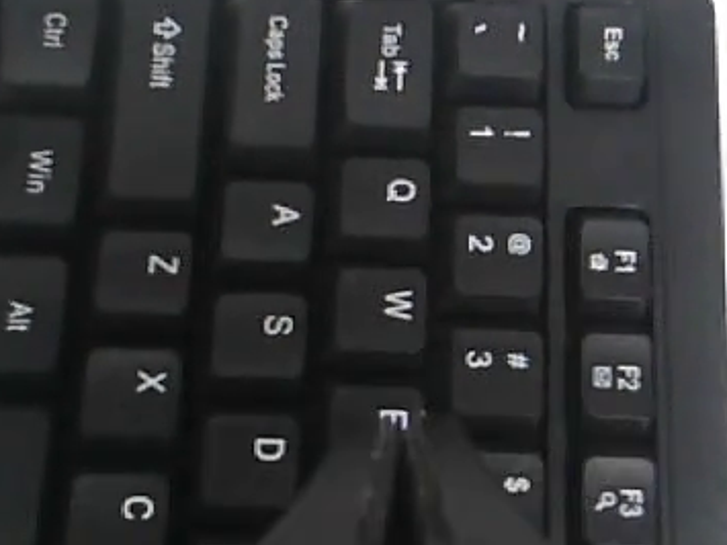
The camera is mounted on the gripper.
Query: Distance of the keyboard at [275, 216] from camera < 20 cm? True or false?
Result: True
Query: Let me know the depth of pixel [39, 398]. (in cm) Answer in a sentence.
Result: Pixel [39, 398] sits 15.4 cm from the camera.
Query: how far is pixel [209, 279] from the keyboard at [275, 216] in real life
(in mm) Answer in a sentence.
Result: Measured point to point, the keyboard at [275, 216] and pixel [209, 279] are 14 mm apart.
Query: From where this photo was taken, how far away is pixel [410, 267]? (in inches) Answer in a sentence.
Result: Looking through the camera, pixel [410, 267] is about 6.3 in away.
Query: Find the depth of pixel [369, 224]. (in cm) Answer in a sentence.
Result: The camera sees pixel [369, 224] at a depth of 16.0 cm.
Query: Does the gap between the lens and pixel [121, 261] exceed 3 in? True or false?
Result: True
